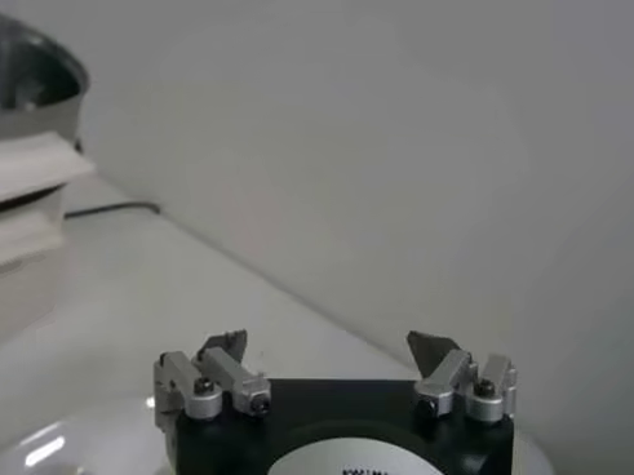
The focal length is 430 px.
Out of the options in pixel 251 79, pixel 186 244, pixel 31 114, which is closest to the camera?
pixel 31 114

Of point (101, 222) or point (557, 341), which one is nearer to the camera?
point (557, 341)

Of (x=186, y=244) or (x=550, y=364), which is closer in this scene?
(x=550, y=364)

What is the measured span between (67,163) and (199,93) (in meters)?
0.295

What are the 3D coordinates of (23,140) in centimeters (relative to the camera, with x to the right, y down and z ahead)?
(-19.0, -6.3, 27.2)

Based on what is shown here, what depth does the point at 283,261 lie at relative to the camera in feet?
1.885

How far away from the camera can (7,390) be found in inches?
12.99

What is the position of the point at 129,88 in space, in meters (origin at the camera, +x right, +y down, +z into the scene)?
(-0.257, -0.204, 0.582)

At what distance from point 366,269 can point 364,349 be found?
0.100 metres

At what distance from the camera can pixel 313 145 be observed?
512mm

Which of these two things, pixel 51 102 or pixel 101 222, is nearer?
pixel 51 102

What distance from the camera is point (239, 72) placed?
20.36 inches

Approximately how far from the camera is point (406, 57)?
1.461 ft

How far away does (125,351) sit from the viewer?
0.401 metres

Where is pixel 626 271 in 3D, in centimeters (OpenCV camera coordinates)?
(31.4, 3.5, 43.6)

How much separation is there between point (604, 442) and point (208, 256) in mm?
530

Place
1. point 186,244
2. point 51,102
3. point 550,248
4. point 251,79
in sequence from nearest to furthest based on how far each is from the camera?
point 51,102, point 550,248, point 251,79, point 186,244

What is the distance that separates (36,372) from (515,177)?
19.05 inches

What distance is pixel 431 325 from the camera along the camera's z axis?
525 millimetres

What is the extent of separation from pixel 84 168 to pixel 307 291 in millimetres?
341

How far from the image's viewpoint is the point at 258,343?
476 millimetres

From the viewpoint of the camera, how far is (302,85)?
494mm

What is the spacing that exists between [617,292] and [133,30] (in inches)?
25.54
